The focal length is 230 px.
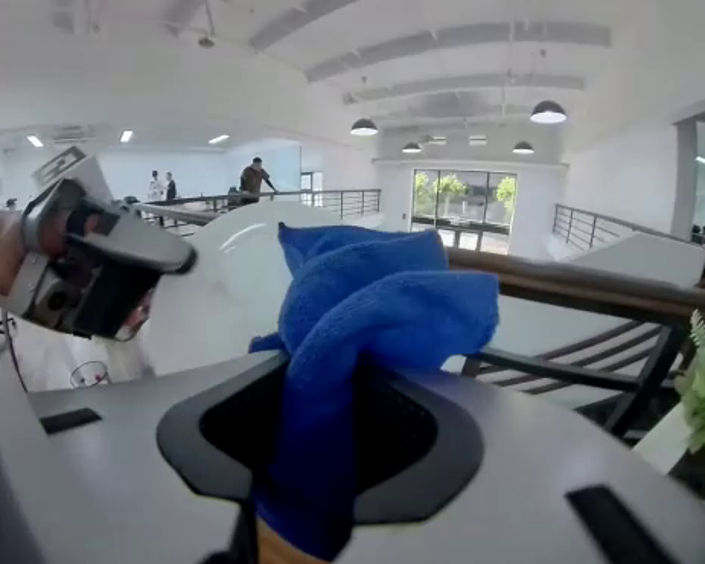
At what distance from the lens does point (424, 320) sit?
98mm

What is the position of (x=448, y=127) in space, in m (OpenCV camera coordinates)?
(2.859, -4.258, 5.438)

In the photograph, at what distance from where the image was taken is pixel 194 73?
2.150 m

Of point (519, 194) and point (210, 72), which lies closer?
point (210, 72)

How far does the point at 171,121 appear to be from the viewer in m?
2.315

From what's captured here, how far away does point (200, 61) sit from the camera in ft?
6.893

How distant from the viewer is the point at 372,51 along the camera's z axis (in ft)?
9.573

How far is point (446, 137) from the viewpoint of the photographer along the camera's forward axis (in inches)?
220.59

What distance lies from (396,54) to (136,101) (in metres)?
4.293

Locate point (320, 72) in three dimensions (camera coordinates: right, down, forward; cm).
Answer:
(-57.5, -430.8, 354.0)

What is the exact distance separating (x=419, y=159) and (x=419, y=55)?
140.88 inches

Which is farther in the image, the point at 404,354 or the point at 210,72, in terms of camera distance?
the point at 210,72

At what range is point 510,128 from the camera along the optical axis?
4649 millimetres

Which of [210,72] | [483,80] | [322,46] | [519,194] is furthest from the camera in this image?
[519,194]

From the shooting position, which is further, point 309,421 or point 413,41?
point 413,41

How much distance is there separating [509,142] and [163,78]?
25.150 feet

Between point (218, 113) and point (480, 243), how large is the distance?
774.0 cm

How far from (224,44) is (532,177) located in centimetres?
782.5

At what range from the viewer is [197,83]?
7.462 ft

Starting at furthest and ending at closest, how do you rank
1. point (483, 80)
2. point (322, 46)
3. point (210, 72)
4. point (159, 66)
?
1. point (483, 80)
2. point (322, 46)
3. point (210, 72)
4. point (159, 66)

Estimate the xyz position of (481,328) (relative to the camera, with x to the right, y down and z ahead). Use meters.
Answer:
(0.058, 0.022, 0.099)

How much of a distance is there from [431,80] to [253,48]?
3697mm

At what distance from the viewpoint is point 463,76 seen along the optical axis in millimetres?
3360
